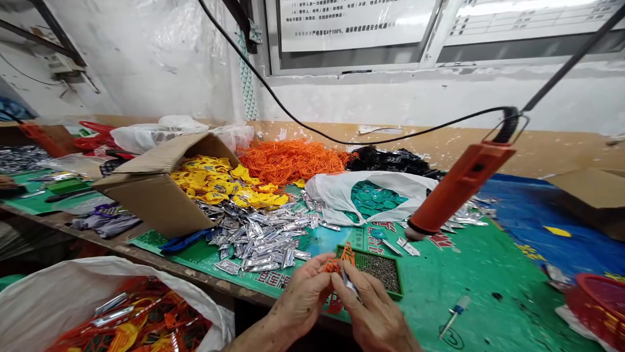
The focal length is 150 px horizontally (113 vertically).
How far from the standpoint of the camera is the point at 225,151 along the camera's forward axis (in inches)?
23.50

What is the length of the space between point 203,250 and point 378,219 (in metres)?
0.512

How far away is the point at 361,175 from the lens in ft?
1.836

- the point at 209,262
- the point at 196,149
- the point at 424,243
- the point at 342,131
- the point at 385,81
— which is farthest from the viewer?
the point at 342,131

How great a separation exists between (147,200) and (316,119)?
2.808 ft

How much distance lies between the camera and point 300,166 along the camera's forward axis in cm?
72.3

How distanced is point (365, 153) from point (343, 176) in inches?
12.80

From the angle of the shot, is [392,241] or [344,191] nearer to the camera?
[392,241]

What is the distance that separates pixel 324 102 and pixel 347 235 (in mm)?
838

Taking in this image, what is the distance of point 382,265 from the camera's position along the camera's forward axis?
349 mm

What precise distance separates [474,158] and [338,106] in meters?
0.779

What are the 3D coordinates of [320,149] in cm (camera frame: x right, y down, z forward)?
(7.3, -18.5, 75.5)

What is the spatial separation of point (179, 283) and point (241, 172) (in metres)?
0.441

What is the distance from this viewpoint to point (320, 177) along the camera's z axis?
0.619 metres

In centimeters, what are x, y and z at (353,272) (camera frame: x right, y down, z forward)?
(7.0, 18.5, 22.8)

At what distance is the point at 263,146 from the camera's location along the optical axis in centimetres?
83.0

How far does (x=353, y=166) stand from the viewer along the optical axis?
0.746m

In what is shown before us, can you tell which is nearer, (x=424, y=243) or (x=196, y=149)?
(x=424, y=243)

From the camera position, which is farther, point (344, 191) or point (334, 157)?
point (334, 157)

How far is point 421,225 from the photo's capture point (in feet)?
0.816

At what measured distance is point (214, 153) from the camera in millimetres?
593

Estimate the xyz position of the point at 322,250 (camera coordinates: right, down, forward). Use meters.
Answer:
(0.045, 0.248, 0.401)

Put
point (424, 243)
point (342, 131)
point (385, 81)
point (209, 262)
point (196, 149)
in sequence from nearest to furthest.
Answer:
point (209, 262) → point (424, 243) → point (196, 149) → point (385, 81) → point (342, 131)
